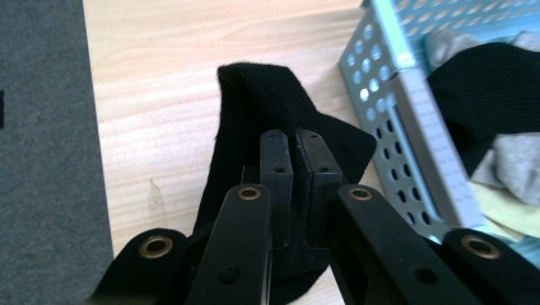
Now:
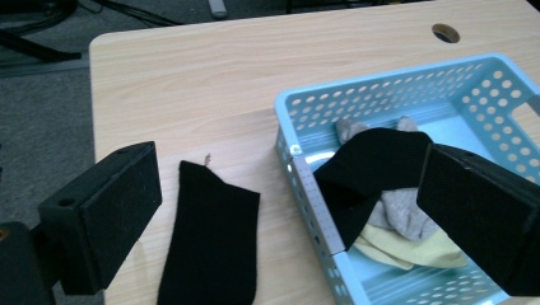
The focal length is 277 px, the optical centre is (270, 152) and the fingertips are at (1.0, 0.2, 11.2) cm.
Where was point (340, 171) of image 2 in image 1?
[450, 101]
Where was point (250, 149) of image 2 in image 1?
[304, 67]
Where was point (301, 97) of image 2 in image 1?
out of view
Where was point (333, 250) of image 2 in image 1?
[466, 222]
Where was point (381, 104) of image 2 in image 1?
[496, 11]
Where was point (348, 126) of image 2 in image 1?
[448, 40]
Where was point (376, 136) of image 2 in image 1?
[491, 56]
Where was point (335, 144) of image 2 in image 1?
[424, 66]
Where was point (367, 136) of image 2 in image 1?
[478, 55]
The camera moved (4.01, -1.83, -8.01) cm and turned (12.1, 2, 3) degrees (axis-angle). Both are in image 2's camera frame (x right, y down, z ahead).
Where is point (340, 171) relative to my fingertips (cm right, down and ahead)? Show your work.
Same point in image 1: (450, 101)
Lens distortion: small
Without the rotation = (450, 101) rotated by (-12.1, -2, -3) degrees = (432, 152)
Parallax in x = 432 - 340 = 92 px
Pixels from centre = 432 - 270 = 162 px
Depth = (focal length × move right - pixels from centre × move ahead) / parallax = (277 × 4.01 - 162 × (-8.01)) / 92 = (1110.77 - (-1297.62)) / 92 = 2408.39 / 92 = 26.2 cm
Right of the camera = (x - centre x) × depth / focal length = (340 - 270) × 26.2 / 277 = 6.6 cm
Down from the camera = (y - centre y) × depth / focal length = (171 - 152) × 26.2 / 277 = 1.8 cm
Offset = (right, down, depth) - fingertips = (6.6, 1.8, 26.2) - (1.0, 0.2, 11.2) = (5.6, 1.6, 15.0) cm
If I closed now, would that point be between the fingertips? no
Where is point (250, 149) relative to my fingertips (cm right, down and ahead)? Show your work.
Same point in image 1: (304, 67)
Lens distortion: small
Without the rotation = (304, 67) rotated by (-12.1, -2, -3) degrees = (290, 127)
Parallax in x = 290 - 250 = 40 px
Pixels from centre = 290 - 270 = 20 px
Depth = (focal length × move right - pixels from centre × move ahead) / parallax = (277 × 4.01 - 20 × (-8.01)) / 40 = (1110.77 - (-160.2)) / 40 = 1270.97 / 40 = 31.8 cm
Right of the camera = (x - centre x) × depth / focal length = (250 - 270) × 31.8 / 277 = -2.3 cm
Down from the camera = (y - centre y) × depth / focal length = (149 - 152) × 31.8 / 277 = -0.3 cm
Offset = (right, down, depth) - fingertips = (-2.3, -0.3, 31.8) - (1.0, 0.2, 11.2) = (-3.3, -0.5, 20.6) cm
If I closed now, would that point be between the fingertips? no
